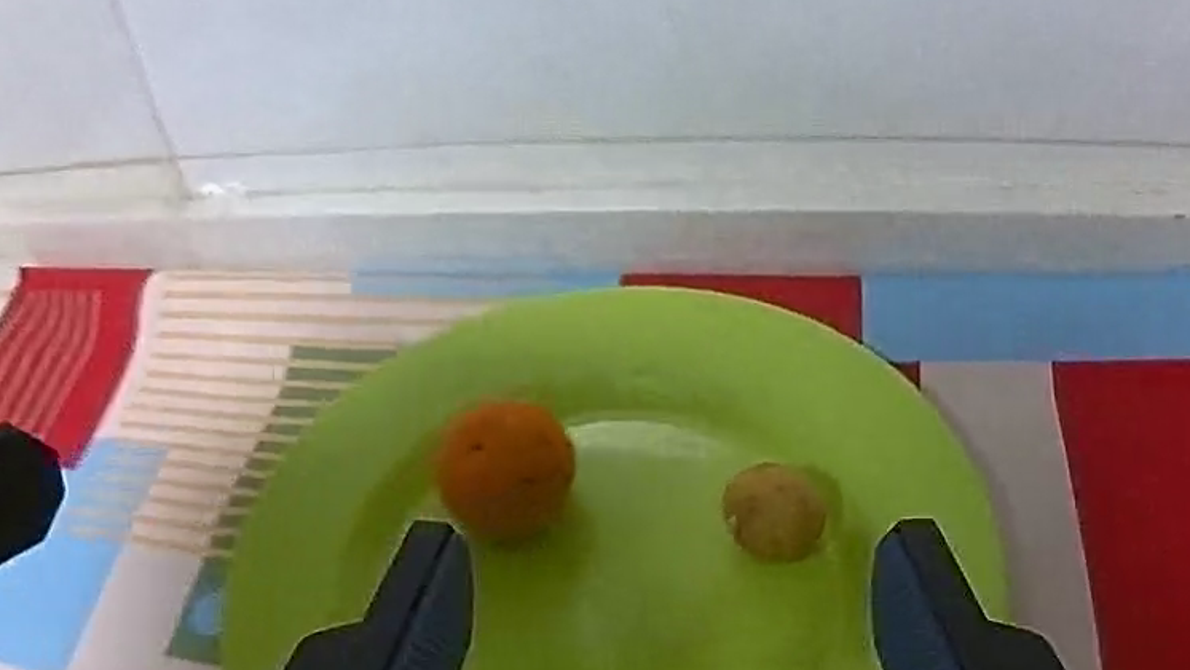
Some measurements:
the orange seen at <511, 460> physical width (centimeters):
4.0
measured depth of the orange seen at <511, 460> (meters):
0.269
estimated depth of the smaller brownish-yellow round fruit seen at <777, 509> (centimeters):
26.1
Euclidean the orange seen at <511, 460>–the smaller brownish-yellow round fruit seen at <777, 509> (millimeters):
75
